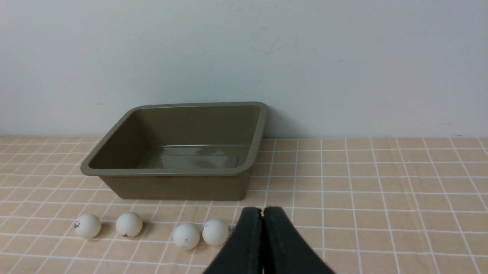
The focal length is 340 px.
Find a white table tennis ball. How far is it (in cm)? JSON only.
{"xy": [87, 223], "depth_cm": 56.3}
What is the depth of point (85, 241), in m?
0.579
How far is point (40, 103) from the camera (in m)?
0.830
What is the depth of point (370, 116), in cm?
67.1
